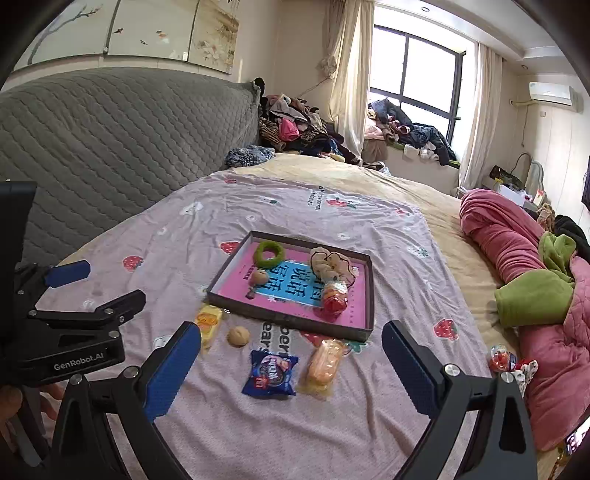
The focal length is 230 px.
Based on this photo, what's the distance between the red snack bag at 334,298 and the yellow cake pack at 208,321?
8.5 in

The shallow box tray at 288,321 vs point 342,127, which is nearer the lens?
the shallow box tray at 288,321

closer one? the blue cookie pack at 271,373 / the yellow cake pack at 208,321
the blue cookie pack

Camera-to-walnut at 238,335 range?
13.2 in

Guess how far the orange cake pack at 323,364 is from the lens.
11.6 in

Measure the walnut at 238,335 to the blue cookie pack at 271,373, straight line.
3.4 in

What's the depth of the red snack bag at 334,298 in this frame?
15.1 in

